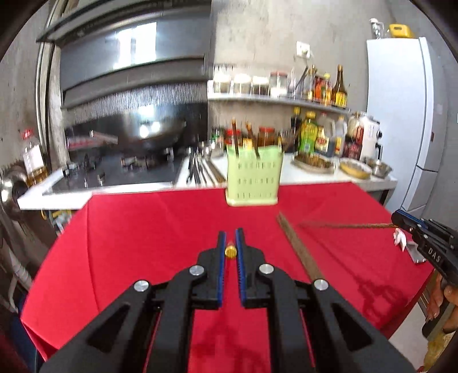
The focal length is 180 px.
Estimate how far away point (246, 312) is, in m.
0.214
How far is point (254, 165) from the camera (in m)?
0.413
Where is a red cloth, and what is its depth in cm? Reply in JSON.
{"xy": [123, 238], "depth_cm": 33.1}
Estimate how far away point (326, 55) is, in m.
0.688
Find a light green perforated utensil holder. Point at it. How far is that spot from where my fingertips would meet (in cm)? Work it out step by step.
Where the fingertips would meet: pixel (228, 239), depth ≈ 13.1 cm
Light green perforated utensil holder: pixel (253, 180), depth ≈ 43.3 cm
Forward = object depth - fingertip depth = 43.3 - 13.1 = 30.2 cm
Right of the fingertips ≈ 6.2 cm
Down from the fingertips ≈ -6.6 cm
Straight-line distance = sqrt(forward^2 + right^2 + down^2) = sqrt(30.2^2 + 6.2^2 + (-6.6)^2) = 31.5 cm
